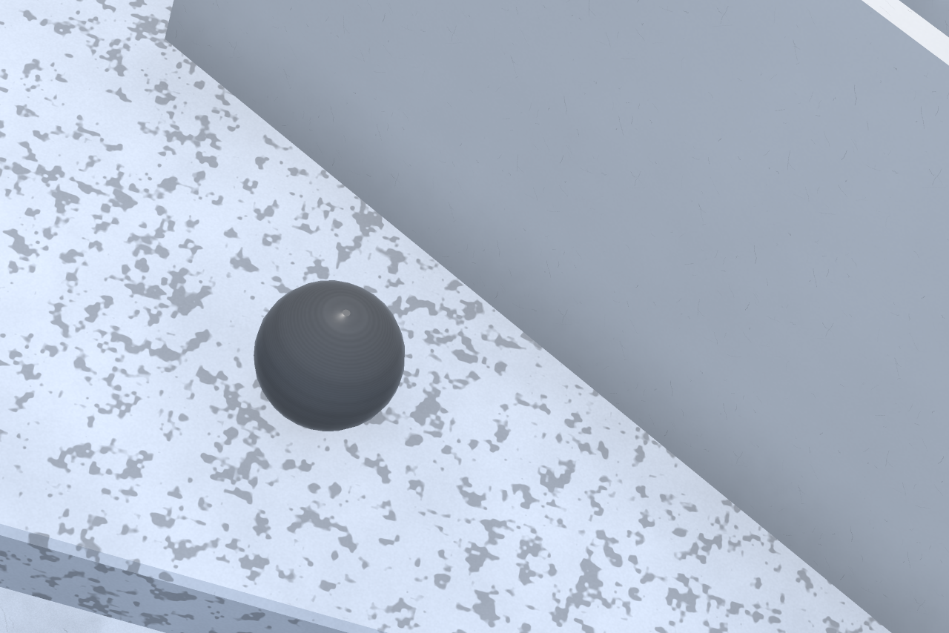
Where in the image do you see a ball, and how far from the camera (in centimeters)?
(329, 356), 55.3 centimeters

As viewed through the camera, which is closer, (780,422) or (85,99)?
(780,422)

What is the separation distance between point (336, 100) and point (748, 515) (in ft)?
0.538

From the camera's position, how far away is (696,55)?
0.521 m

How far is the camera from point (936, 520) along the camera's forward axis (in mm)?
560

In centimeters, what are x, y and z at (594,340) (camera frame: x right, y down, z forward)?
(3.3, 0.7, 60.3)

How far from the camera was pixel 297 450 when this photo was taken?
22.73 inches

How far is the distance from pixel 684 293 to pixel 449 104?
3.22 inches

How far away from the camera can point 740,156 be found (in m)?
0.531

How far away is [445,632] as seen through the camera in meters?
0.558

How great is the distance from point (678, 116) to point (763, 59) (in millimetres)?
34

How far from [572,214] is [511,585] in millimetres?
100

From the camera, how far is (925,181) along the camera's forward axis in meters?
0.499

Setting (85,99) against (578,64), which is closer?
(578,64)

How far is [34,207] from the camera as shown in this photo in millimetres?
600

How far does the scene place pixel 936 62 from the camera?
18.85 inches

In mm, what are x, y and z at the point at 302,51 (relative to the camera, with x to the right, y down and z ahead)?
(-48, -75, 611)

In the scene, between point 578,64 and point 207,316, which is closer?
point 578,64
